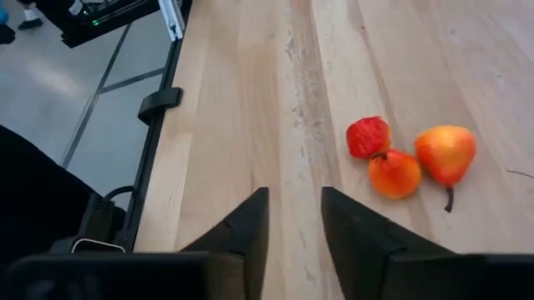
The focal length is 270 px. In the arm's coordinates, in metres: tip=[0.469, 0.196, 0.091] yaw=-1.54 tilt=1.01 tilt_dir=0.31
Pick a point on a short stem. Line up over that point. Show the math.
Short stem: pixel (450, 198)
Where the gripper would land: (338, 248)
Offset right in the picture ≈ 0.072 m
Offset up in the picture ≈ 0.022 m
Picture right, in the arm's axes = (cos(yaw), sin(yaw)) = (cos(-1.54), sin(-1.54)) = (0.031, -1.000)
Picture up, in the arm's axes = (-sin(yaw), cos(yaw)) = (1.000, 0.031)
Move = offset right × picture right + offset up × picture up = 0.072 × (0.031, -1.000) + 0.022 × (1.000, 0.031) = (0.024, -0.071) m
Target = tip + move = (0.469, 0.196) + (0.024, -0.071) = (0.493, 0.125) m
Length of the move = √(0.024² + (-0.071)²) = 0.075 m
Lined up to begin with (within 0.02 m)? 0.075 ≥ 0.02, so no
